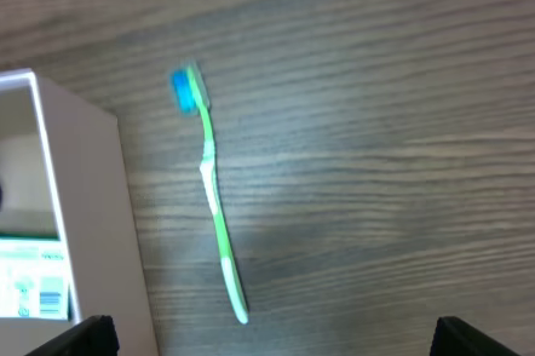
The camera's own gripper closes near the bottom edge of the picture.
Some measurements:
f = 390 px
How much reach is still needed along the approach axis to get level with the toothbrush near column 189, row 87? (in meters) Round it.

0.22 m.

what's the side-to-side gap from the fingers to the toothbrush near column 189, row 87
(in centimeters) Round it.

Left by 6 cm.

